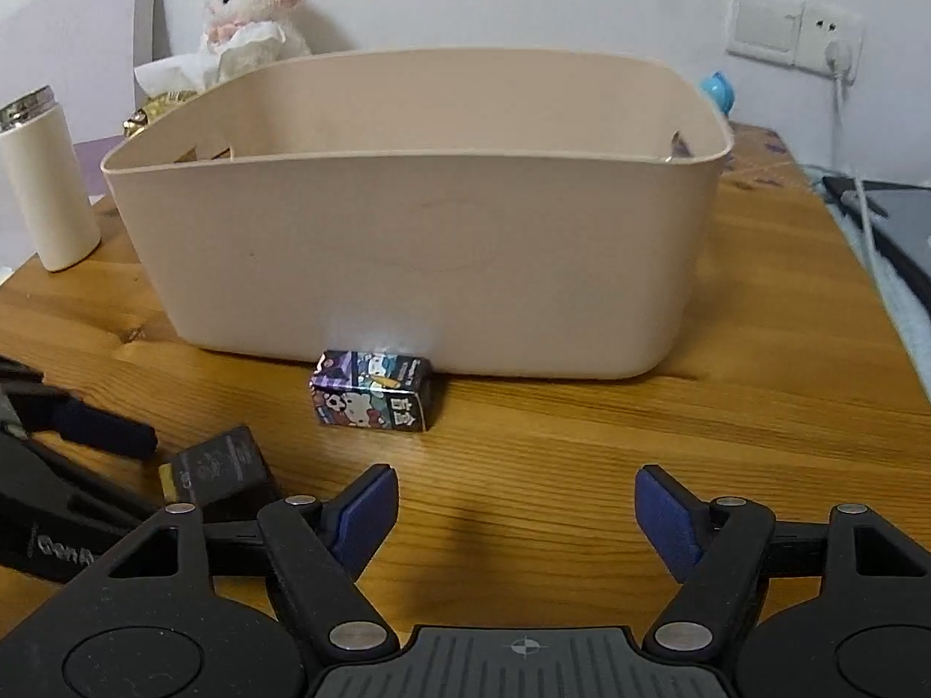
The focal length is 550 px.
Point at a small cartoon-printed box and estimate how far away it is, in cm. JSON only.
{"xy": [378, 391], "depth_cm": 22.9}
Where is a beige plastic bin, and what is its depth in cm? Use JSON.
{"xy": [476, 211], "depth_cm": 19.1}
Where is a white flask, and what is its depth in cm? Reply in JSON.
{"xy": [66, 237], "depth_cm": 34.2}
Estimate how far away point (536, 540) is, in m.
0.20
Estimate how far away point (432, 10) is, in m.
0.58
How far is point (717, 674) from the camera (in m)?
0.05
